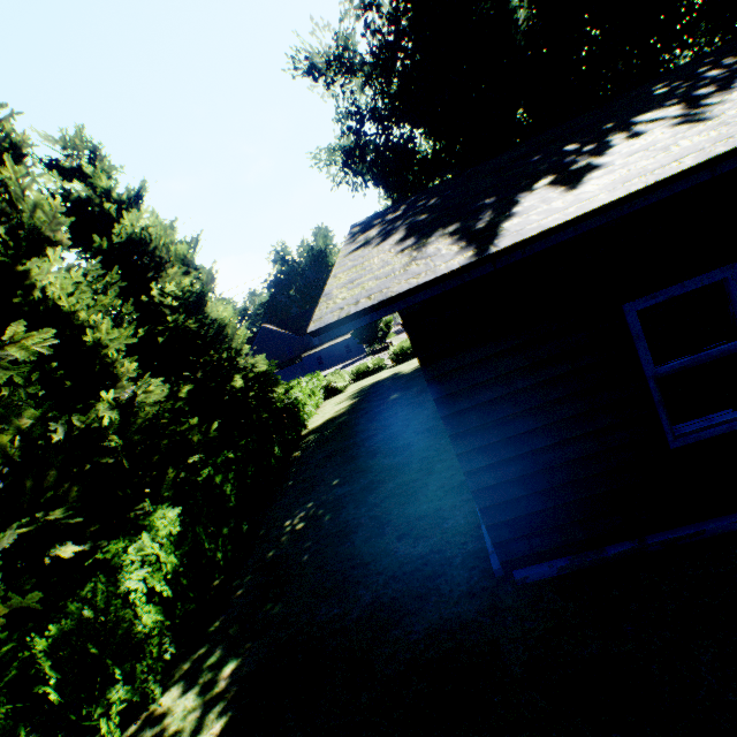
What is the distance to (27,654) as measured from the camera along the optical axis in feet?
12.7

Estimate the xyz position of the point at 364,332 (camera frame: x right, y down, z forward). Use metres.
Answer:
(-0.59, -5.29, 53.72)

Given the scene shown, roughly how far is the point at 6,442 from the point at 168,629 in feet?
11.9

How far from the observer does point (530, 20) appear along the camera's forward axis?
57.4 feet

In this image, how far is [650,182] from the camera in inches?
92.4

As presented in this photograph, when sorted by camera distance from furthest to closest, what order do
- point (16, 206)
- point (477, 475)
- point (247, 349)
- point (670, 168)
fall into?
point (247, 349) > point (16, 206) > point (477, 475) > point (670, 168)

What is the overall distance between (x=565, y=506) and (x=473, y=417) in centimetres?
142

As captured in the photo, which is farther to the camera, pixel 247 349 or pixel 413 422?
pixel 247 349

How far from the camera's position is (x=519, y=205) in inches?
131

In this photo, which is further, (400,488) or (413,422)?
(413,422)

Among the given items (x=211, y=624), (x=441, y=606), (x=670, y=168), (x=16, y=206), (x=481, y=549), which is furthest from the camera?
(x=16, y=206)

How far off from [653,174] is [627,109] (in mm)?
4452

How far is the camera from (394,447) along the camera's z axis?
10703mm

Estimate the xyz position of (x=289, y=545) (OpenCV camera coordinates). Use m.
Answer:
(-1.62, 3.62, 7.55)

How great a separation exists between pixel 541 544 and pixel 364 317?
3.42 m

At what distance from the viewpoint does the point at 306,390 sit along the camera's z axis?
21.9 meters

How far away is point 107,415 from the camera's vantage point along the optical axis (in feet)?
26.1

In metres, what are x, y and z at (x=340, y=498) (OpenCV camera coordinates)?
(-0.67, 3.09, 8.80)

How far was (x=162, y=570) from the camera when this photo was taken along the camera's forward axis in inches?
247

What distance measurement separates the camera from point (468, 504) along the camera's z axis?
6.34m

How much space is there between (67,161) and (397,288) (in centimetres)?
1589

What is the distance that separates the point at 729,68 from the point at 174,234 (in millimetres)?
18817
